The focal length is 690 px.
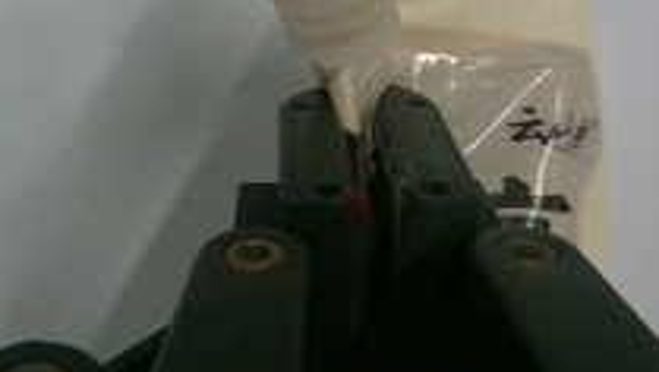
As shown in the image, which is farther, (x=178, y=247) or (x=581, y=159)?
(x=178, y=247)

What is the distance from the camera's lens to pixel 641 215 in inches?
5.33

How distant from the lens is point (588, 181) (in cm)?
10.5

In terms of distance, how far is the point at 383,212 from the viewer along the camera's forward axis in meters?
0.085

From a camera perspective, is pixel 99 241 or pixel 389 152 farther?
pixel 99 241

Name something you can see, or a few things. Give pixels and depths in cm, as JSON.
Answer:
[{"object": "pouch", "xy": [499, 146], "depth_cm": 10.2}]

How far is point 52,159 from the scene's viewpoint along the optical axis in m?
0.130

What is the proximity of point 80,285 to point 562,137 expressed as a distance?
3.46 inches

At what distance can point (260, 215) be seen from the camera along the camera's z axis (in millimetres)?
88

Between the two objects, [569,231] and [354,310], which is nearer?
[354,310]

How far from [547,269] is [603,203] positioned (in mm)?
68

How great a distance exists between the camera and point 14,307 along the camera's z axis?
12.5 centimetres

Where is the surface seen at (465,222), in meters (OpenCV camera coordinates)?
(0.015, 0.004, 0.078)

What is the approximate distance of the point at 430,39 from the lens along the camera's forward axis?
0.109 meters

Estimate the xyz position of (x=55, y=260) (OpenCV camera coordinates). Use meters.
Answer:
(-0.052, 0.014, 0.127)

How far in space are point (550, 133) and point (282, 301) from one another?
0.055 m

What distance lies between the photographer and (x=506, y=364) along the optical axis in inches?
2.58

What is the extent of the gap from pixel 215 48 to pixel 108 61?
0.071 feet
